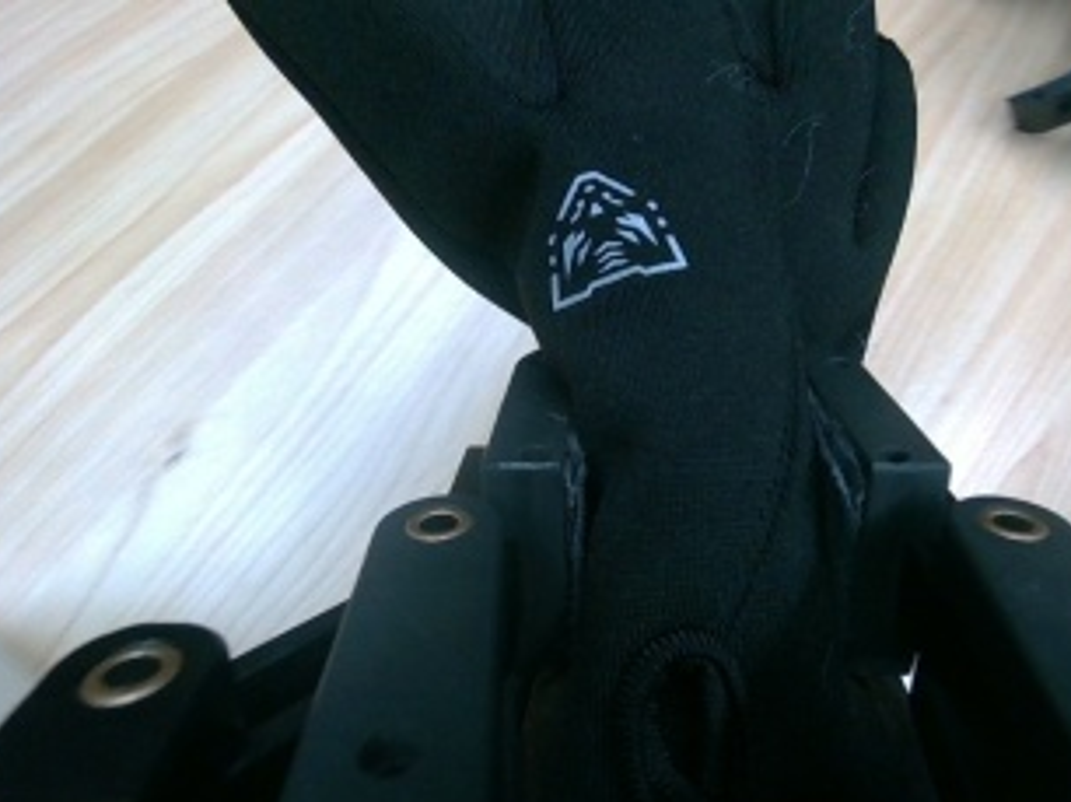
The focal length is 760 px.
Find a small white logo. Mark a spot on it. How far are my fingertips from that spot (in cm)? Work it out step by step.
Where the fingertips would meet: at (701, 434), depth ≈ 11.2 cm
Small white logo: at (614, 243), depth ≈ 9.1 cm
Forward = object depth - fingertip depth = 9.1 - 11.2 = -2.1 cm
Right of the fingertips ≈ -1.2 cm
Down from the fingertips ≈ -2.3 cm
Total distance = √(forward² + right² + down²) = √((-2.1)² + (-1.2)² + (-2.3)²) = 3.3 cm
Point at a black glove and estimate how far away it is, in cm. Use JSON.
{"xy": [635, 155], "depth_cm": 9.3}
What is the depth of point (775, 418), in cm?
8.6
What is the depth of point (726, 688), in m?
0.081
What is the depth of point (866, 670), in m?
0.088
